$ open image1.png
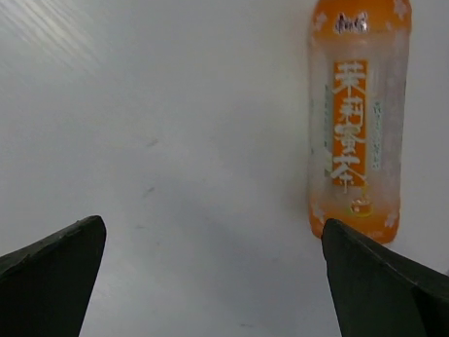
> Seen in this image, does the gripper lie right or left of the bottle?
Left
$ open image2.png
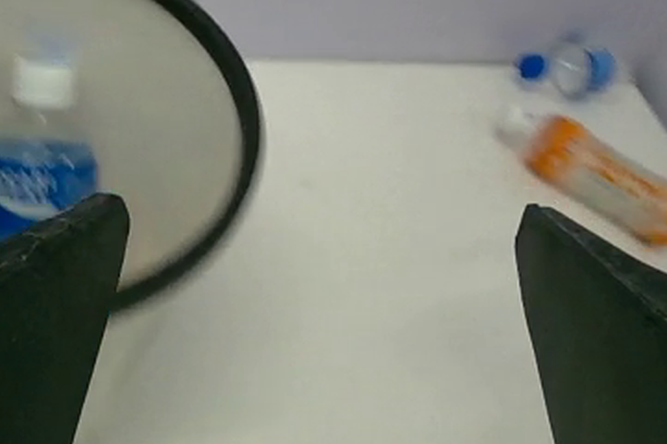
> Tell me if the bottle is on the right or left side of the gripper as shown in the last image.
Left
